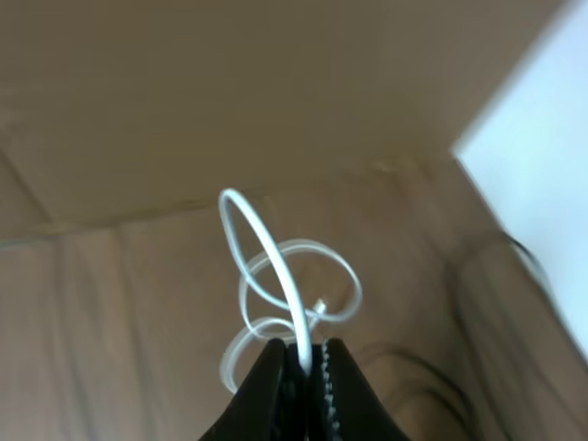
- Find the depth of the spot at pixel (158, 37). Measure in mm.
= 329
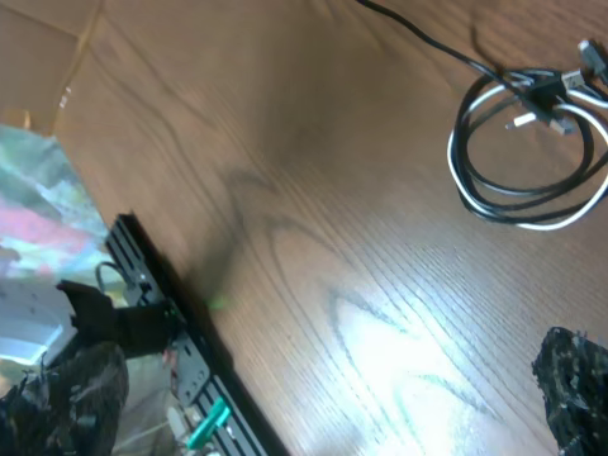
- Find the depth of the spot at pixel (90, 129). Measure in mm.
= 745
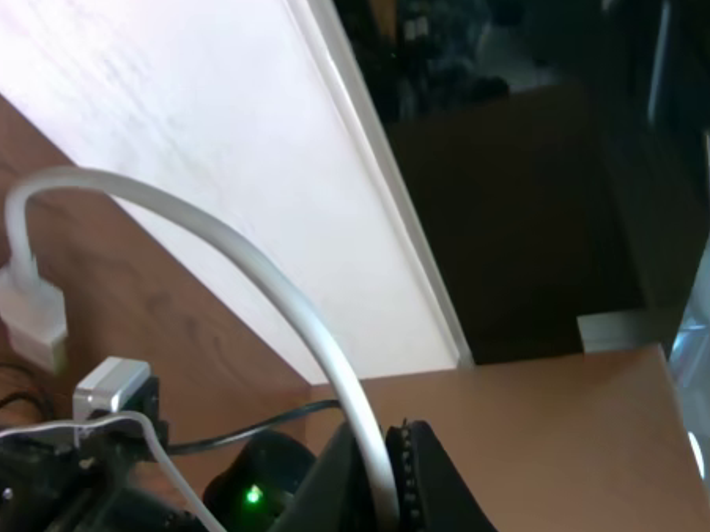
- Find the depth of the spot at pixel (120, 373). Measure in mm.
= 296
